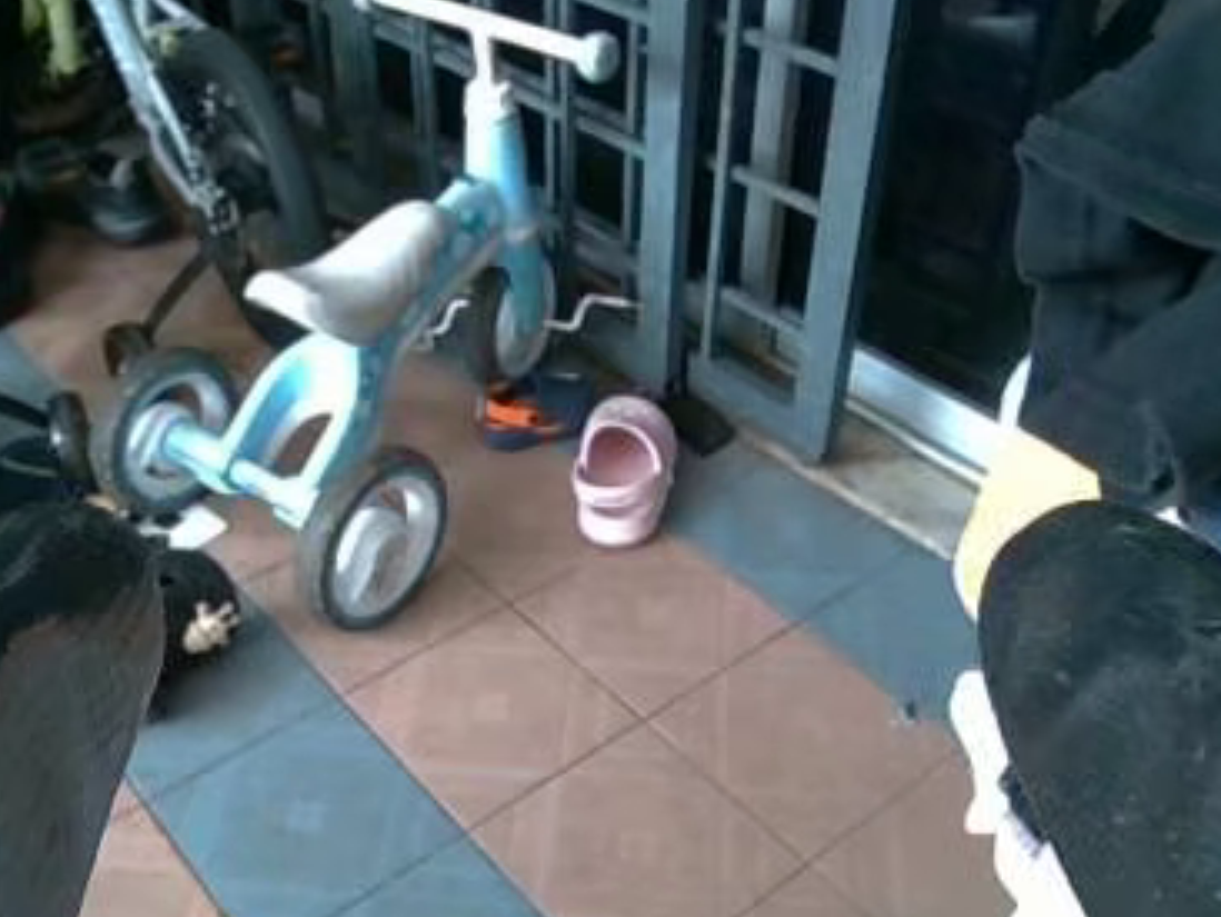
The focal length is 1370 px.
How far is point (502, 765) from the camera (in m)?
1.154
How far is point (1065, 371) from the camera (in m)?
0.309
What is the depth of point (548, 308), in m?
1.493
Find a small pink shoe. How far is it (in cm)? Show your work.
Pixel: (618, 465)
Edge pixels: (604, 548), (641, 399)
Size in pixels = √((641 − 604)² + (548 − 399)²) = 154 px
Physical size ≈ 16.1 cm
Depth = focal length × physical size / size in pixels = 1370 × 16.1 / 154 = 143.2 cm
